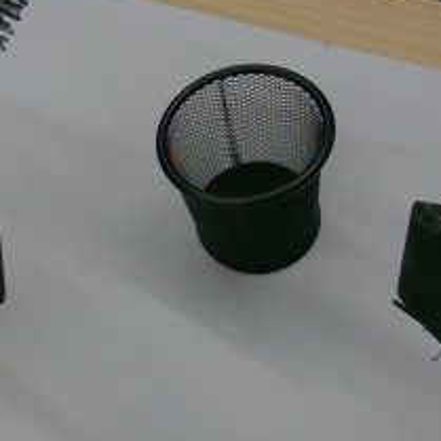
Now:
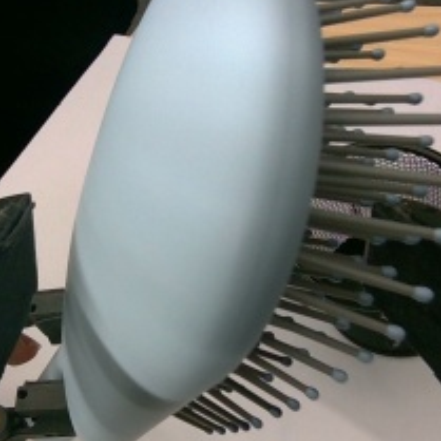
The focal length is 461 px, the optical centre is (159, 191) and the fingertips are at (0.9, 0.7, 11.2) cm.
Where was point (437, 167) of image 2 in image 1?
[308, 98]
